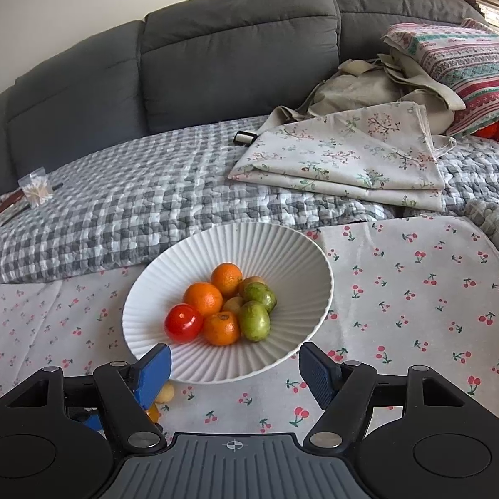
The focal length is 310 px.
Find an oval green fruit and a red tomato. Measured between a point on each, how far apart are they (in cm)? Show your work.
Oval green fruit: pixel (252, 318), depth ≈ 26.8 cm
Red tomato: pixel (183, 323), depth ≈ 27.5 cm
Gap across the image ≈ 6.2 cm
Depth gap = 27.5 − 26.8 = 0.7 cm
Distance = √(gap across the image² + depth gap²) = √(6.2² + 0.7²) = 6.2 cm
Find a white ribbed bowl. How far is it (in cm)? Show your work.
Pixel: (296, 269)
Opposite edges: (130, 349), (326, 257)
Size in the image = √((326 − 130)² + (349 − 257)²) = 217 px
True size ≈ 21.1 cm
Distance = focal length × true size ÷ size in the image = 310 × 21.1 ÷ 217 = 30.1 cm
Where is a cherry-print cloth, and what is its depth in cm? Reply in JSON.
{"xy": [425, 291], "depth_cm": 27.6}
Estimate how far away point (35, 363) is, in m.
0.338
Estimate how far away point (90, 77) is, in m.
0.769
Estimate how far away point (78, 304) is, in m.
0.409
